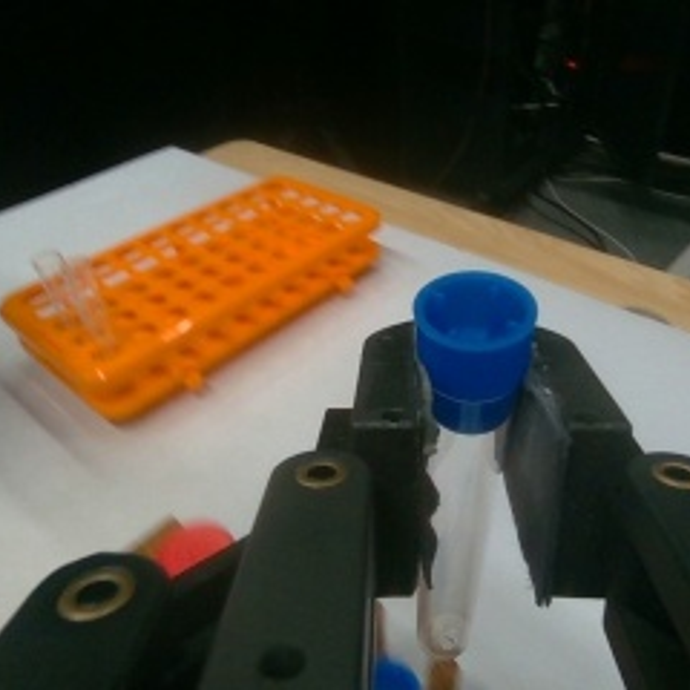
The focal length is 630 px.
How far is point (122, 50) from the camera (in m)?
1.294
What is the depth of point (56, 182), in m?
1.250
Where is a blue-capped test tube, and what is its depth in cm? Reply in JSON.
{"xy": [475, 309], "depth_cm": 7.5}
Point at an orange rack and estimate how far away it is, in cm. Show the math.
Location: (153, 309)
Opposite edges: (44, 361), (374, 212)
Span in the image = √((374 - 44)² + (361 - 212)²) = 362 px
True span ≈ 24.2 cm
Depth = focal length · true span / span in the image = 630 · 24.2 / 362 = 42.1 cm
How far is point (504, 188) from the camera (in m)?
1.838
